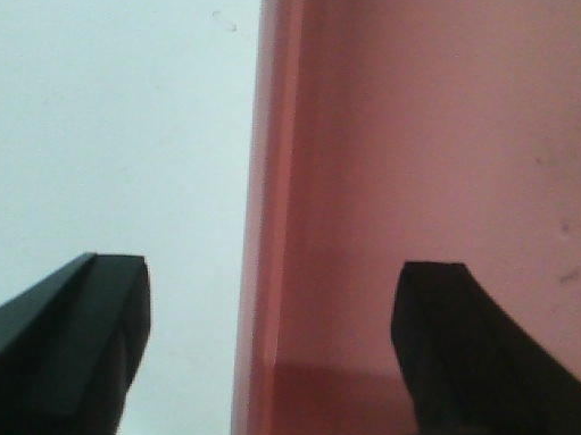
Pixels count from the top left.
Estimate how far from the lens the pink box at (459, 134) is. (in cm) Approx. 25.2 cm
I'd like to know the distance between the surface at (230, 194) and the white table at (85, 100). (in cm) Approx. 8.2 cm
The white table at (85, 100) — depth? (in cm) Approx. 25.9 cm
